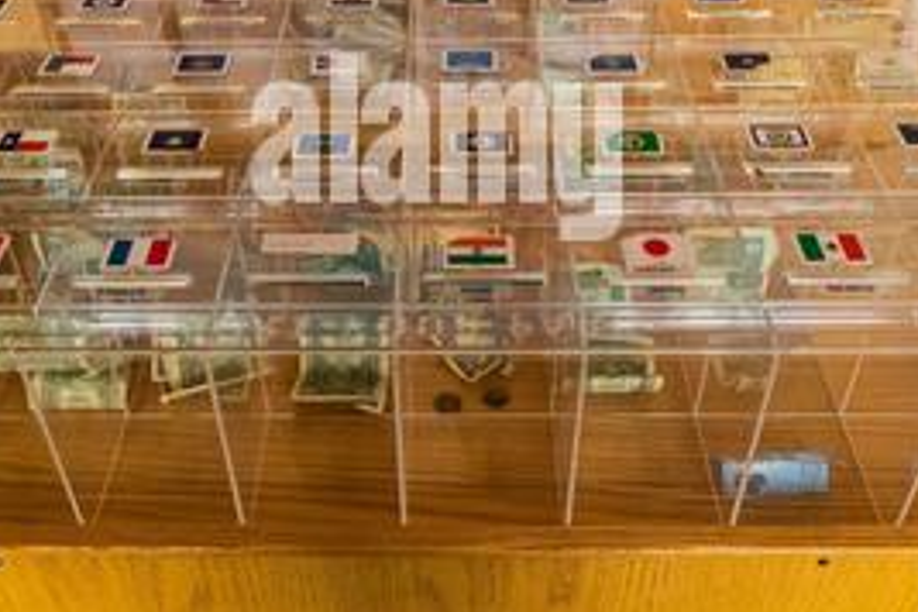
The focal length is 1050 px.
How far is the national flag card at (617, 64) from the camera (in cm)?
97.4
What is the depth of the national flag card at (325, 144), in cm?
88.9
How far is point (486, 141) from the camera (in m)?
0.882
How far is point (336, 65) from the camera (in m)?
0.984
